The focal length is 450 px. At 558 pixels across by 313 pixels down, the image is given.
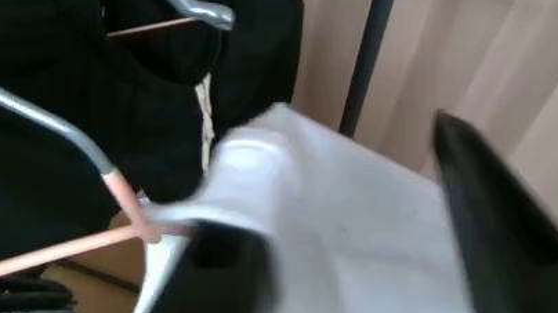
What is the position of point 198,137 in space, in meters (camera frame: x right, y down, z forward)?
(-0.109, -0.027, 0.637)

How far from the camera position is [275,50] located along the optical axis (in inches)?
24.16

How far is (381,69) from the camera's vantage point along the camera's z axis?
0.931 meters

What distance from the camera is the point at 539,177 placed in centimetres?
99.3

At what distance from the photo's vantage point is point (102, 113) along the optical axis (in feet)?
1.692

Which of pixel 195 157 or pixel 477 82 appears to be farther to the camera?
pixel 477 82

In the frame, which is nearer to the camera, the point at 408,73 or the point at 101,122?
the point at 101,122

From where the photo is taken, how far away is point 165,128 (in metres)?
0.584

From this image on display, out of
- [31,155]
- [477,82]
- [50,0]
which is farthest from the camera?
[477,82]

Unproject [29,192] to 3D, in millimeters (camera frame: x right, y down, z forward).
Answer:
(-313, 45, 607)

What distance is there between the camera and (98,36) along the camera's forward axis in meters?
0.472

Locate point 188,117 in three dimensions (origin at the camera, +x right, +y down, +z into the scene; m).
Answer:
(-0.113, -0.049, 0.585)

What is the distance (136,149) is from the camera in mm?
607

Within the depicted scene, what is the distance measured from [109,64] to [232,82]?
0.560 feet

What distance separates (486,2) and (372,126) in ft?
1.287

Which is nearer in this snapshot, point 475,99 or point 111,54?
point 111,54

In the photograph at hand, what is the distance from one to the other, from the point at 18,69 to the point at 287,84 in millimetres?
345

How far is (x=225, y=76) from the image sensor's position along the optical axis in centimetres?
60.2

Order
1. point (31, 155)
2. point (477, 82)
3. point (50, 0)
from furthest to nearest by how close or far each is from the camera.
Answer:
point (477, 82) → point (31, 155) → point (50, 0)

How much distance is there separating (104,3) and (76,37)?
0.197ft

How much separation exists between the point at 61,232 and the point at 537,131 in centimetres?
90.7

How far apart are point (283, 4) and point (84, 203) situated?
392 mm

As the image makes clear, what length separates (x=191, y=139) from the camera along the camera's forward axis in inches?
25.16
